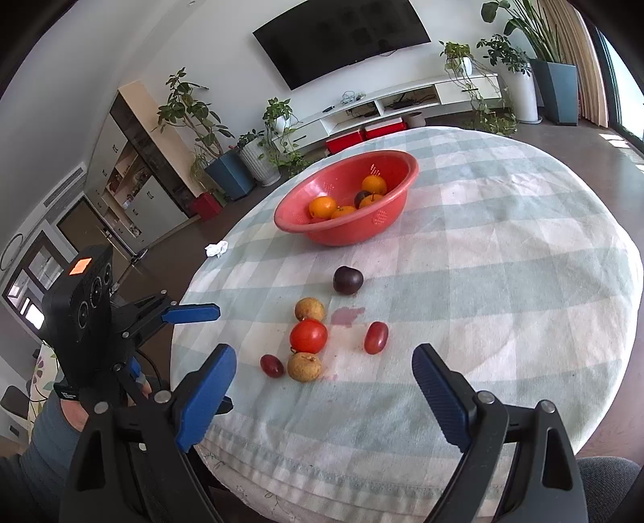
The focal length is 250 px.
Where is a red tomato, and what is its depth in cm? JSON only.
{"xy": [309, 334], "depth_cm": 20.5}
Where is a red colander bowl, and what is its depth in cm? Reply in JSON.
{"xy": [341, 178], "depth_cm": 37.2}
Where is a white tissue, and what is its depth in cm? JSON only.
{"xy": [215, 249], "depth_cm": 46.0}
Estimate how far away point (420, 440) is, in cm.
12.6
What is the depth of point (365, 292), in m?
0.240
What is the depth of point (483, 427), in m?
0.054
